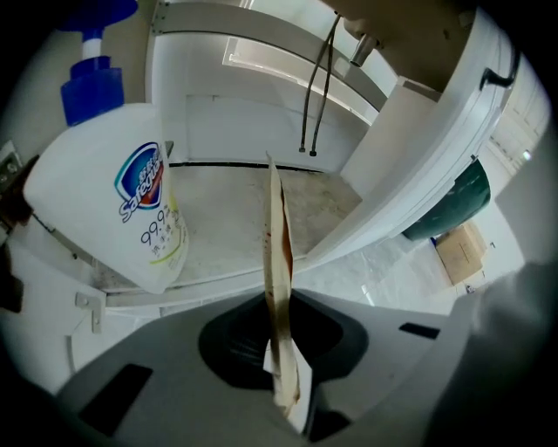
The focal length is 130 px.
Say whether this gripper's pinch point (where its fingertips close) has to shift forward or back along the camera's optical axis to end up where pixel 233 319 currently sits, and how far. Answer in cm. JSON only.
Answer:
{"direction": "back", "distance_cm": 4.9}

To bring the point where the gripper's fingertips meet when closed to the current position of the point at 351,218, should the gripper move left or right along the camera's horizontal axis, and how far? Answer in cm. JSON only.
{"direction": "right", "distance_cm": 6.4}

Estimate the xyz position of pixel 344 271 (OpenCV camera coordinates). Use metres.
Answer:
(0.253, 0.178, 0.460)

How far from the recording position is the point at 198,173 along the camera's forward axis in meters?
0.219

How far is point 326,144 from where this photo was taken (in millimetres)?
543

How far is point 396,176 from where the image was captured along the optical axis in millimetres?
77

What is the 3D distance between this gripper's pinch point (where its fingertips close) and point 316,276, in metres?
0.346

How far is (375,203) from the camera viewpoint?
9.6 cm

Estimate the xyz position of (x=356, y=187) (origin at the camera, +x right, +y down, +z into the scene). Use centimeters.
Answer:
(24.3, -11.8, 37.3)

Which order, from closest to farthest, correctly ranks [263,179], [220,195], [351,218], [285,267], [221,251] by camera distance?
1. [285,267]
2. [351,218]
3. [221,251]
4. [220,195]
5. [263,179]

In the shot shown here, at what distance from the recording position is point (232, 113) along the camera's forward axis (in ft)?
1.092

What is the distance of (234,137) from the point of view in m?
0.401

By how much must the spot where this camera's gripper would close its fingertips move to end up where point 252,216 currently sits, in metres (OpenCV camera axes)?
(-0.048, -0.067, 0.089)

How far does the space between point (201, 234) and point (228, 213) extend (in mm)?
50

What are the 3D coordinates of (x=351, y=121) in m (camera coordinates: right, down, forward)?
(0.329, -0.465, 0.461)

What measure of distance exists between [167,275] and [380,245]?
2.807ft

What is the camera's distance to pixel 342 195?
33.2 centimetres

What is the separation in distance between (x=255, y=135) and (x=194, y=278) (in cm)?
48.4

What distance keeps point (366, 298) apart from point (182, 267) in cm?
58.2

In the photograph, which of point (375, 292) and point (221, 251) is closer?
point (221, 251)

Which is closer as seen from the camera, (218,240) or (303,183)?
(218,240)

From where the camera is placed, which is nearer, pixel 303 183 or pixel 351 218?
pixel 351 218

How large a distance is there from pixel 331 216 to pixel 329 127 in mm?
455

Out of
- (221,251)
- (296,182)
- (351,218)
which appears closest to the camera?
(351,218)

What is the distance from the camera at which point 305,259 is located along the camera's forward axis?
0.184 m

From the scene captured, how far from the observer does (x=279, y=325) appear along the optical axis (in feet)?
0.285

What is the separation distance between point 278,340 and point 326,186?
33.8 centimetres
